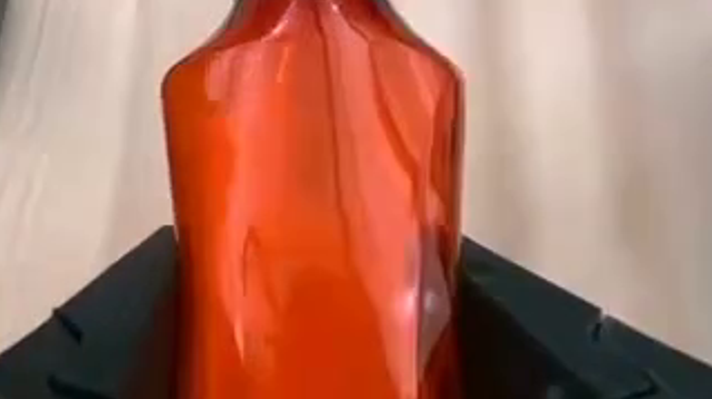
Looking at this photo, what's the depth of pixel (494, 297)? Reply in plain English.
8.2 centimetres from the camera.
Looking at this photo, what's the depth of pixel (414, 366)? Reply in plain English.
7.9 centimetres from the camera.
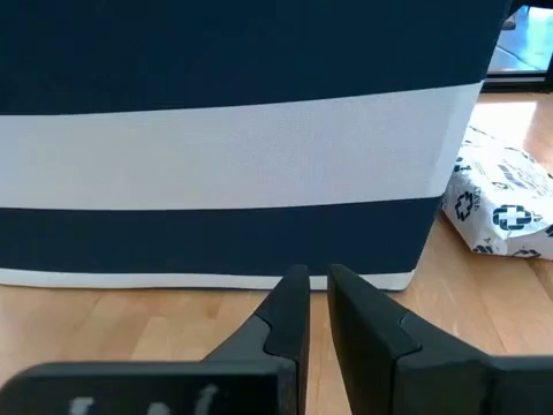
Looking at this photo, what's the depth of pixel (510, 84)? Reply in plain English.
63.5 centimetres from the camera.
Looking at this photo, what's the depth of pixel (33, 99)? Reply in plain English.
18.5 centimetres from the camera.
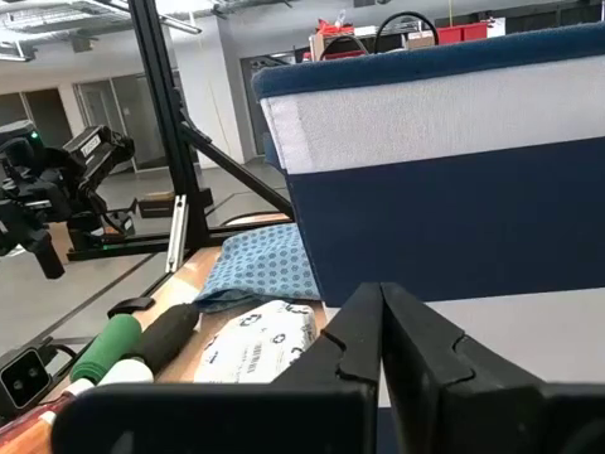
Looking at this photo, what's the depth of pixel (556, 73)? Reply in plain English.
12.7 centimetres from the camera.
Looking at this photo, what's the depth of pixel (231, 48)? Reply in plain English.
490.9 centimetres from the camera.
